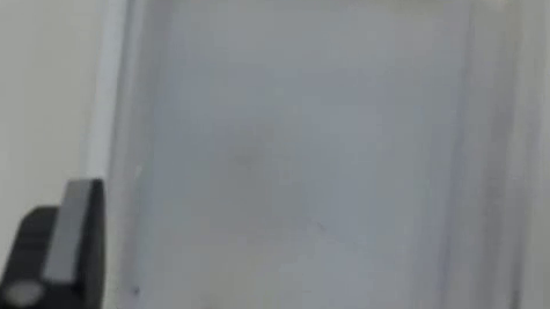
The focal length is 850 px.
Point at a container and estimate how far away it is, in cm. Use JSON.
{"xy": [319, 95], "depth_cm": 23.0}
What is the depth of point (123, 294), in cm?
22.9
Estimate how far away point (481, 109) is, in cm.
23.0
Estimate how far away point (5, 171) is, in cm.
23.3
